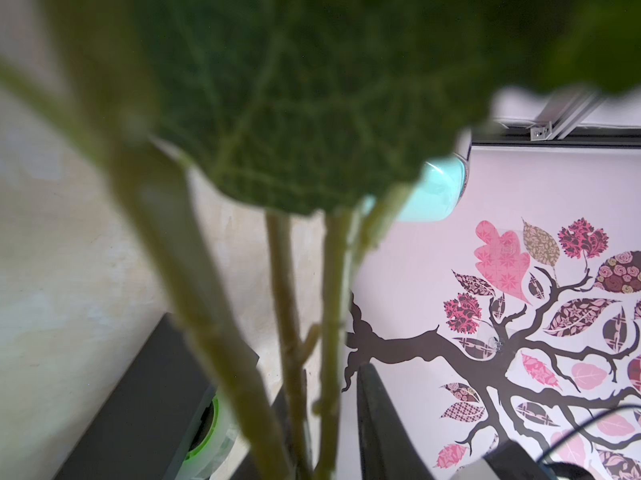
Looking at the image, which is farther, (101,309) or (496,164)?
(496,164)

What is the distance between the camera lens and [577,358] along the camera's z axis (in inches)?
21.20

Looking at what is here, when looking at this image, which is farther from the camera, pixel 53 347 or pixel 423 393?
pixel 423 393

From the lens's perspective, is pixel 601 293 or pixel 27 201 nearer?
pixel 27 201

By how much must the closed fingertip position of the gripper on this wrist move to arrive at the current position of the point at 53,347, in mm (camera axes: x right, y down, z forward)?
(-127, 0, 34)

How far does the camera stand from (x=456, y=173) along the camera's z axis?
232mm

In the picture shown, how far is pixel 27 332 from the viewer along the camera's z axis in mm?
122

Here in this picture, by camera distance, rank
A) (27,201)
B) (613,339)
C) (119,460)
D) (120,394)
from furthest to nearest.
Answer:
(613,339), (120,394), (119,460), (27,201)

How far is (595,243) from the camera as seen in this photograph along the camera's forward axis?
1.805ft

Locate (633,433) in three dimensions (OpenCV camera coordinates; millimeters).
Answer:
(591, 343, 497)

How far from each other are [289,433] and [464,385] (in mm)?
675

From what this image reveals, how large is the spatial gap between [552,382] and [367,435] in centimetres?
70.4

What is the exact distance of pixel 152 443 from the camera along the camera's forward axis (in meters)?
0.14

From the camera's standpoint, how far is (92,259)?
0.14 m

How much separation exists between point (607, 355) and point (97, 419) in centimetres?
79.7

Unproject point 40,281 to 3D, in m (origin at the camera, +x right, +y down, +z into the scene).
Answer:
(-0.123, 0.017, 0.123)

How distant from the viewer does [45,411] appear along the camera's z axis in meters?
0.13

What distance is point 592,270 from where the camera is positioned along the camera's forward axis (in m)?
0.55

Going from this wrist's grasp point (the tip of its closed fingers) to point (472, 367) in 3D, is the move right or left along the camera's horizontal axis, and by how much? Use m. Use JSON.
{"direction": "right", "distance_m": 0.339}

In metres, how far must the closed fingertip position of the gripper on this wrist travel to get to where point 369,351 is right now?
0.63

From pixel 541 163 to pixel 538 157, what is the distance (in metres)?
0.01

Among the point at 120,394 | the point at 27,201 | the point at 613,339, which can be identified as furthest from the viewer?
the point at 613,339

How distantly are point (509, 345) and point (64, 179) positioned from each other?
2.430 feet

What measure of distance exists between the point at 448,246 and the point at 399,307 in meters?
0.18

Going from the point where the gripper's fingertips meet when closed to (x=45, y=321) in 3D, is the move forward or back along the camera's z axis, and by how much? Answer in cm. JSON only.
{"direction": "forward", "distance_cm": 3.0}

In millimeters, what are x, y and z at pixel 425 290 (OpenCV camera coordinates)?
(258, 114, 652)

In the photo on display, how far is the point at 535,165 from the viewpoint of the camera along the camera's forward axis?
23.71 inches
